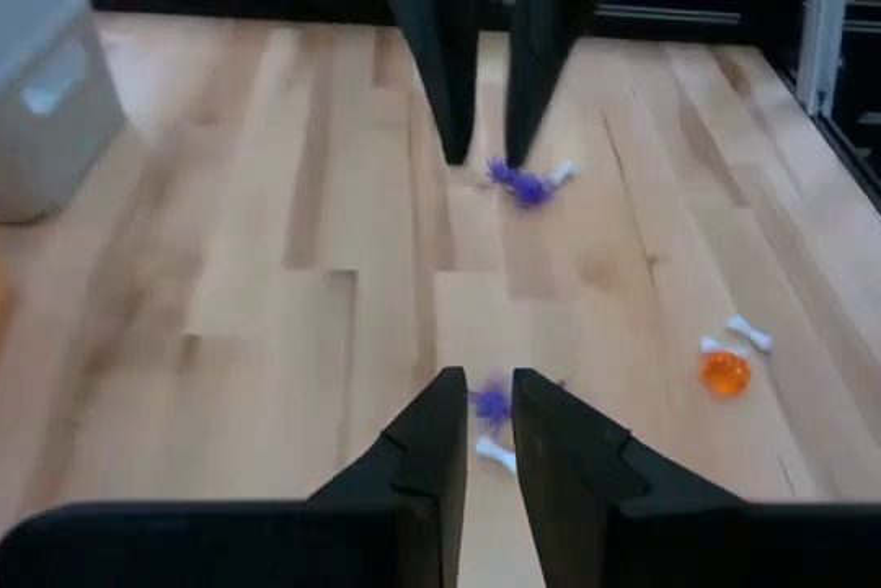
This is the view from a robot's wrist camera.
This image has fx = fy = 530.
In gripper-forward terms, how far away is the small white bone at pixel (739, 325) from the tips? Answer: 7.0 in
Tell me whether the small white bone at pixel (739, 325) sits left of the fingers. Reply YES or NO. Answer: NO
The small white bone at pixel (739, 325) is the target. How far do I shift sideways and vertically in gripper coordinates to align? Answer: right by 6.2 in and down by 2.4 in
